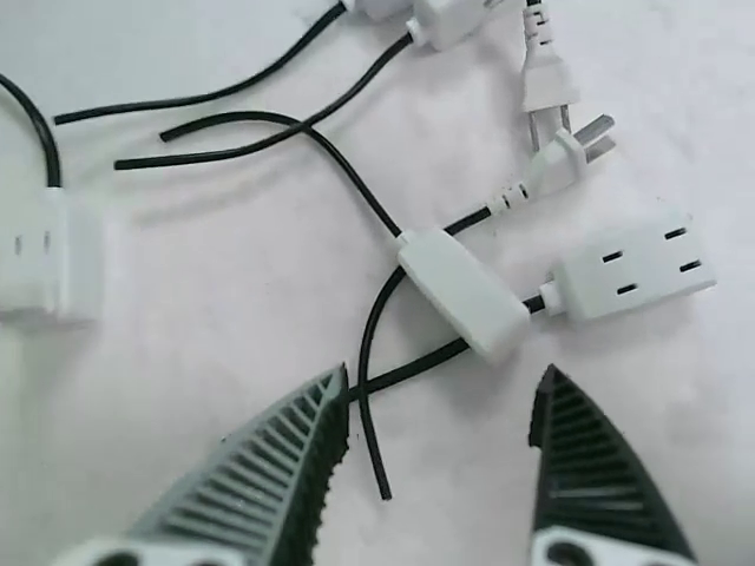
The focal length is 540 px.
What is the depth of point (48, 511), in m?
0.198
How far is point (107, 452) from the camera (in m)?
0.198
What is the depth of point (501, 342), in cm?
18.3
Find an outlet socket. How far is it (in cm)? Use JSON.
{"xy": [636, 269], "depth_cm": 18.4}
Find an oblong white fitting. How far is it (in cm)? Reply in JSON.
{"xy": [463, 290], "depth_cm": 18.6}
